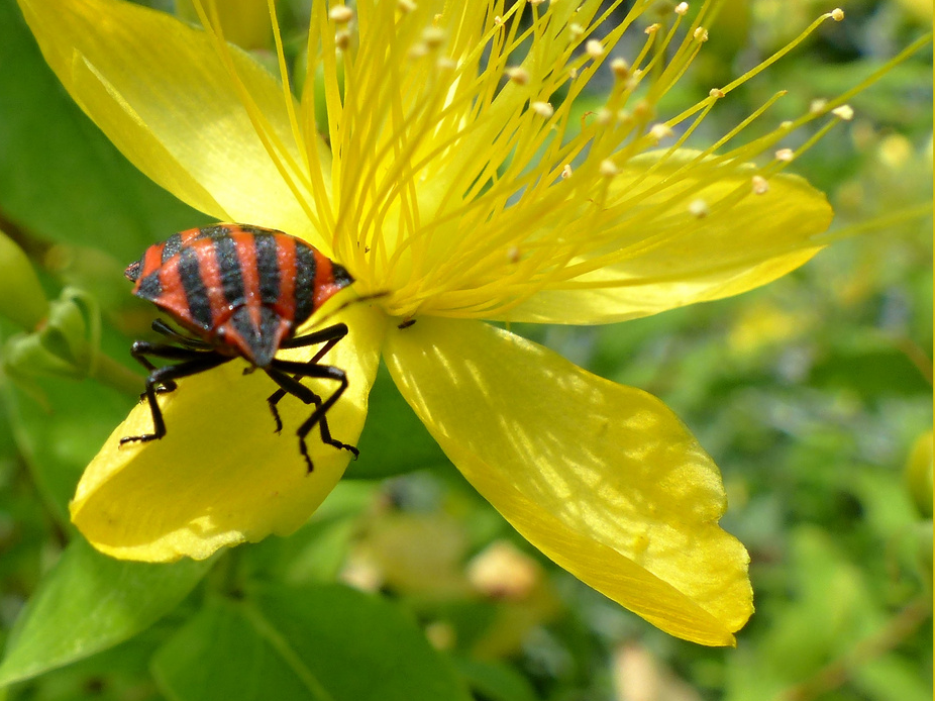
What is the true 3D distance from the bug's shell at column 238, row 285 to point column 245, row 192? I need it in m. Tell me briefly.
Roughly 0.009m in a straight line.
What distance is there between point column 33, row 127 and the yellow petal at column 581, row 472? I need it in m. Tell me briefly.
Estimated: 0.028m.
Find the depth of the bug's shell. I need it in m. Tell me briefly.
Looks like 0.047m.
distance point column 566, row 73 and point column 252, row 29
I need it in m. Tell me briefly.
Around 0.013m, point to point.
